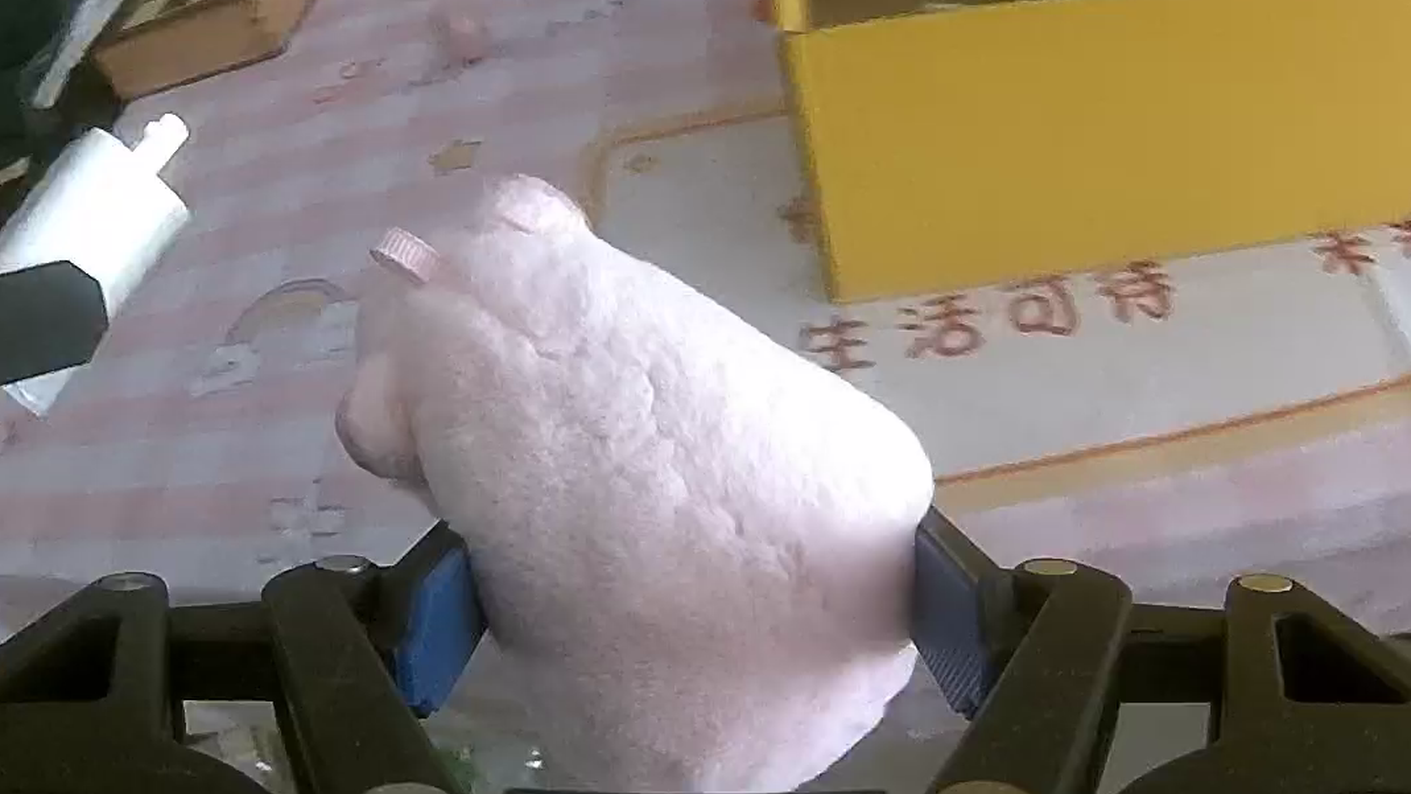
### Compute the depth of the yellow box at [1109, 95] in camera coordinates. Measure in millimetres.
274 mm

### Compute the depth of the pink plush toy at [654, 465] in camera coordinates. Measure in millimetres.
115 mm

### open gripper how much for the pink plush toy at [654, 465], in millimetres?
53 mm

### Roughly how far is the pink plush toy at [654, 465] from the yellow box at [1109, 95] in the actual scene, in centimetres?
22 cm

